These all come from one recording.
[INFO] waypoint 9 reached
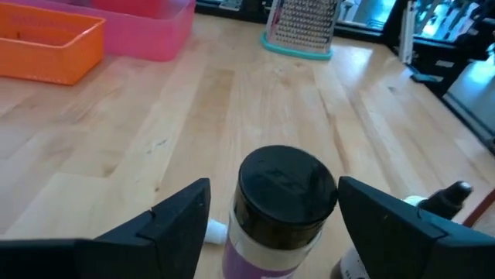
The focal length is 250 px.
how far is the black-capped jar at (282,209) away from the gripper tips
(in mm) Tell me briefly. 21 mm in a straight line.
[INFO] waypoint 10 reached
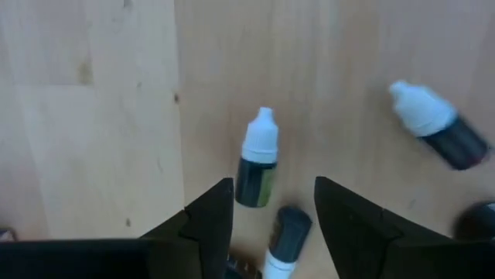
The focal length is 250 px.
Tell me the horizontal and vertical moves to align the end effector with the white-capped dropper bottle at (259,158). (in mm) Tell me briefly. Roughly 6 mm to the left and 8 mm up.
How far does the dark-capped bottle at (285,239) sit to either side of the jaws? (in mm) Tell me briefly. Just about 9 mm to the right.
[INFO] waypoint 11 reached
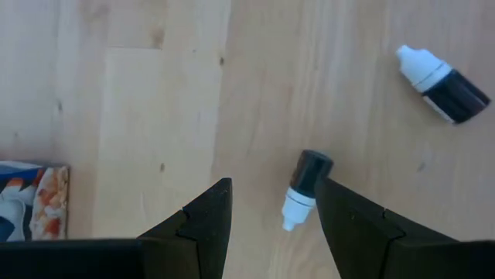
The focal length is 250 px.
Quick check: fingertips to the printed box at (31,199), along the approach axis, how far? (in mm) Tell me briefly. Roughly 48 mm ahead of the tips.
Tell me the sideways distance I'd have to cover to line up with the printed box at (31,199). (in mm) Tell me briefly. Best guess: 159 mm to the left.
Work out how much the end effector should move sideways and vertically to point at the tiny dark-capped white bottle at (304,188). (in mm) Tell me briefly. Shift it 21 mm to the right and 17 mm down.
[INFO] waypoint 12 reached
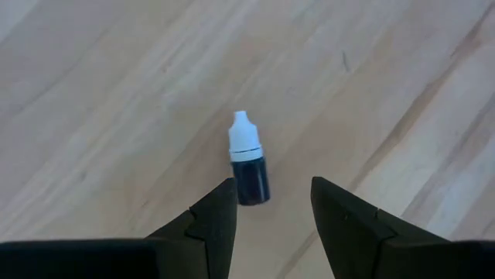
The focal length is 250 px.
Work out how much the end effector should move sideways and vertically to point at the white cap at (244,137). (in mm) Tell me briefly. Adjust 13 mm to the left and 14 mm up.
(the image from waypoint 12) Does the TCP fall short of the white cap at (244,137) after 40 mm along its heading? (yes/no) no
